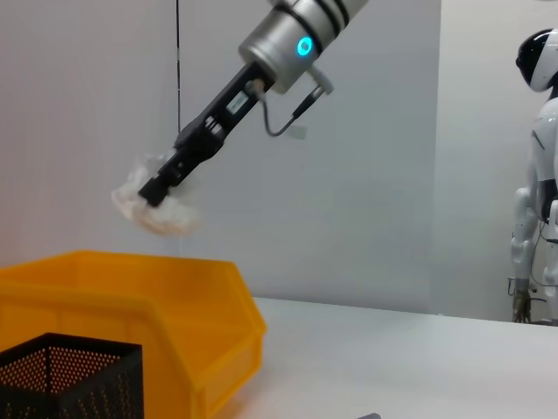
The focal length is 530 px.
**Question:** The spot at pixel column 207, row 215 and the spot at pixel column 536, row 81: which is further from the camera?
**Answer:** spot at pixel column 536, row 81

**Question:** Which is further into the scene, the spot at pixel column 396, row 346 or the spot at pixel column 492, row 61?
**Answer:** spot at pixel column 492, row 61

**Question:** I want to know how far the spot at pixel column 501, row 119 is from the camera. Report lengths in meters. Just the number.
**Answer:** 2.27

**Question:** Find the distance between the spot at pixel column 94, row 97 and the camera. Report lengths in meters. Just the number.
**Answer:** 0.65

**Question:** Estimate, in the real 3D scene, the distance from the spot at pixel column 396, row 346 to the spot at pixel column 492, row 61. Report lengths in meters. Just the number.
**Answer:** 1.97

**Question:** Tell me the distance between the camera and the spot at pixel column 525, row 214. Report lengths in meters. Just the number.
**Answer:** 2.10

